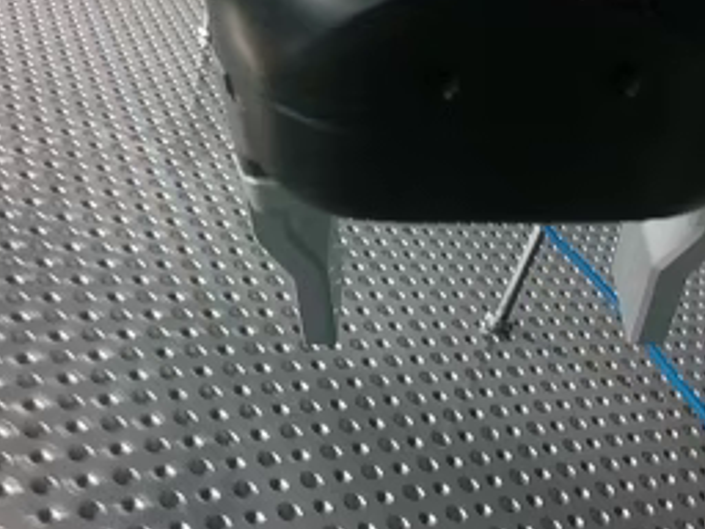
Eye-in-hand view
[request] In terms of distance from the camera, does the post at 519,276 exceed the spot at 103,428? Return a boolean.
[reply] True
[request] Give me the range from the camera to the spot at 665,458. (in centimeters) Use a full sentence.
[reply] The range from the camera to the spot at 665,458 is 42.3 centimetres.
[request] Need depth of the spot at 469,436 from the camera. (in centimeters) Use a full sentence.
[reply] Along the camera's viewing axis, the spot at 469,436 is 39.9 centimetres out.
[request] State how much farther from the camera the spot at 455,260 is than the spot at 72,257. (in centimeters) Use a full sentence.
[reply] The range offset of the spot at 455,260 beyond the spot at 72,257 is 10.7 centimetres.
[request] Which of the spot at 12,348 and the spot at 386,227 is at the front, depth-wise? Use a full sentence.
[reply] Out of the spot at 12,348 and the spot at 386,227, closest to the camera is the spot at 12,348.
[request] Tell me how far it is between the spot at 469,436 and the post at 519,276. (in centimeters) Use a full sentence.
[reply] The estimated distance from the post at 519,276 to the spot at 469,436 is 11.2 centimetres.
